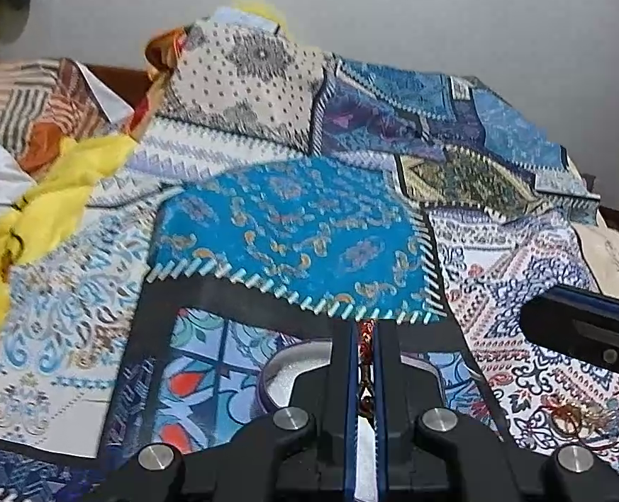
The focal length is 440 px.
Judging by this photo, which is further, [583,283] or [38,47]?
[38,47]

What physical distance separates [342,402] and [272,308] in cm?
19.2

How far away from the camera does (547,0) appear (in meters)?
1.266

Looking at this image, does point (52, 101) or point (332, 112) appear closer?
point (332, 112)

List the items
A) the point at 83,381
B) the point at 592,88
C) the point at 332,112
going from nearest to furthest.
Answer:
the point at 83,381, the point at 332,112, the point at 592,88

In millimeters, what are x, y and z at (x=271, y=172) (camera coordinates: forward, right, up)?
(390, -35, 71)

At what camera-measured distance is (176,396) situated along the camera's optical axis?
21.2cm

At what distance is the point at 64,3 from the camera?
1.191 meters

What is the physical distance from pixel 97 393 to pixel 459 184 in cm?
46.4

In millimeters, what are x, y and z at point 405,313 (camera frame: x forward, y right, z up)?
(313, 70, -46)

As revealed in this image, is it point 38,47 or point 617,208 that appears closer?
point 38,47

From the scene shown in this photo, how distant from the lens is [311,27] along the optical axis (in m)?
1.359

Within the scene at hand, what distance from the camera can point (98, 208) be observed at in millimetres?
383

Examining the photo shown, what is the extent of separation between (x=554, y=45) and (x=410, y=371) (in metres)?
1.803

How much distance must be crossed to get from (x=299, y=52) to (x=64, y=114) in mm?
522

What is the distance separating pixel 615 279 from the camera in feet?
1.271

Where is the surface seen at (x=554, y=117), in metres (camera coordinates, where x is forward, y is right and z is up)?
(1.609, 1.049, 0.578)

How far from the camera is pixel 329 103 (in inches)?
25.92

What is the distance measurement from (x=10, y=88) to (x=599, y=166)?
235.1 cm

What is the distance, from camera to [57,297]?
25.2 centimetres

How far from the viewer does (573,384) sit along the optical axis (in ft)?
0.752

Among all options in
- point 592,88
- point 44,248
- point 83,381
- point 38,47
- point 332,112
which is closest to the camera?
point 83,381

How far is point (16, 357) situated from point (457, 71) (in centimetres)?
163.4
